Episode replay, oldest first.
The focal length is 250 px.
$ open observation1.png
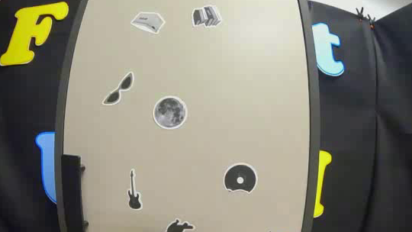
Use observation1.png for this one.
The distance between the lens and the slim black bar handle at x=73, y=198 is 31.7 centimetres.
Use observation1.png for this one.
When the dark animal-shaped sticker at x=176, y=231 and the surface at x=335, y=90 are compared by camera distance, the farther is the surface at x=335, y=90.
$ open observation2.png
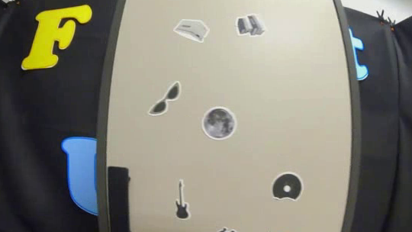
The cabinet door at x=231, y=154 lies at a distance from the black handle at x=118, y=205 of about 17.9 centimetres.
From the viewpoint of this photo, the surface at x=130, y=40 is 35.0 centimetres away.
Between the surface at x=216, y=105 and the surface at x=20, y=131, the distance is 73.3 centimetres.
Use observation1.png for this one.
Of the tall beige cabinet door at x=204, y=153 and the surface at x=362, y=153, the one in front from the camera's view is the tall beige cabinet door at x=204, y=153.
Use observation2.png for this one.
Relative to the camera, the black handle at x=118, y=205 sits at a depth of 31.8 centimetres.
